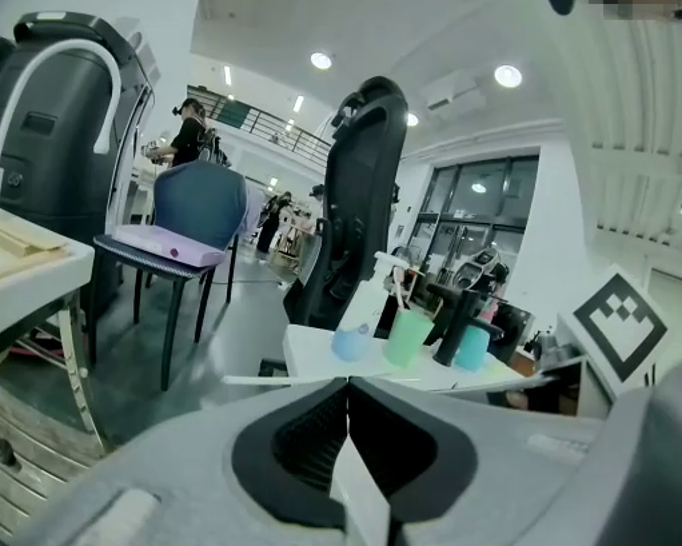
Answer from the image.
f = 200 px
<question>Depth of the spot at pixel (x=430, y=222) from the viewer?</question>
<answer>Around 5.54 meters.</answer>
<question>Which one is closer to the lens, the spot at pixel (x=483, y=220) or the spot at pixel (x=363, y=96), in this image?</question>
<answer>I'd say the spot at pixel (x=363, y=96).</answer>
<question>What's the camera's distance to the spot at pixel (x=447, y=190)?</question>
<answer>It's 5.20 meters away.</answer>
<question>how far is the spot at pixel (x=483, y=220) from the spot at pixel (x=447, y=190) in real life</question>
<answer>I'd say 1.63 meters.</answer>
